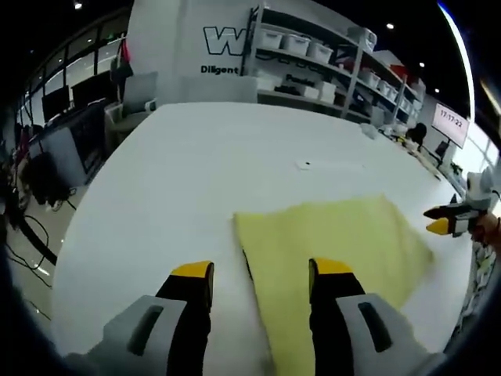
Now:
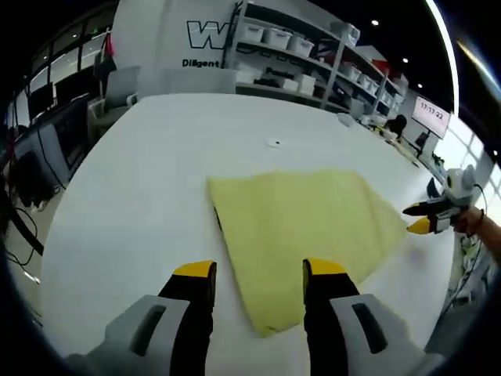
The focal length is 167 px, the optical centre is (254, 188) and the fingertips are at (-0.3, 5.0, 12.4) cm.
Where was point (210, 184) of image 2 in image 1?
[237, 222]
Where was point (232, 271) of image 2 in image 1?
[257, 308]
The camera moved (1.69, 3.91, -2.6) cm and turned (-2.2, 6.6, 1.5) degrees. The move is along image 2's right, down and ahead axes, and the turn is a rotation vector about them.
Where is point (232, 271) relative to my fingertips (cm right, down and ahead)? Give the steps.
In image 1: (257, 308)
Lens distortion: too large to triangulate
Depth by eye ≈ 15.8 cm
Right of the camera ≈ -2.3 cm
Down from the camera ≈ 8.7 cm
From the fingertips = (right, down, depth) - fingertips = (-2.3, 8.7, 15.8) - (-0.3, 5.0, 12.4) = (-2.0, 3.7, 3.4) cm
Between the fingers? no
